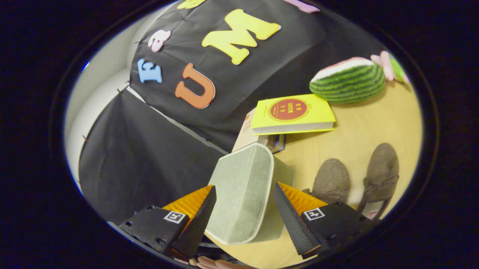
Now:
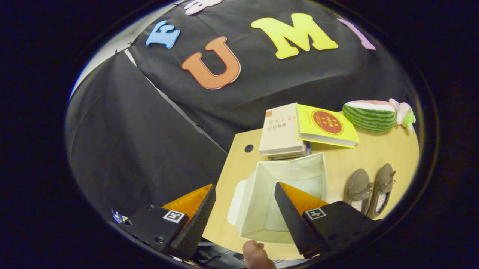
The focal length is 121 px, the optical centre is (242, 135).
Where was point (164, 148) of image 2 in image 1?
[182, 162]
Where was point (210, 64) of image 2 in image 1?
[192, 88]
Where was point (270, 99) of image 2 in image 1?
[249, 103]
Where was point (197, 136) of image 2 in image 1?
[209, 148]
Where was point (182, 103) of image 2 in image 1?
[188, 124]
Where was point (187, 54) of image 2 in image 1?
[174, 84]
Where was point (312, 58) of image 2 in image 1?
[264, 50]
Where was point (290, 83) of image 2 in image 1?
[257, 83]
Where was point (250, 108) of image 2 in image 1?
[238, 115]
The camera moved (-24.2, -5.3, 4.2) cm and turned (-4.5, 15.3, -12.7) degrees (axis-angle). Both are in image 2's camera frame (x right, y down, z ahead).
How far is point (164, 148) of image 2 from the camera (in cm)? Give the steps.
Same point in image 1: (182, 162)
Lens distortion: too large to triangulate
Depth ≈ 74.6 cm
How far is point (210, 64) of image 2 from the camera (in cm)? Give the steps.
Same point in image 1: (192, 88)
Lens distortion: too large to triangulate
Depth ≈ 53.7 cm
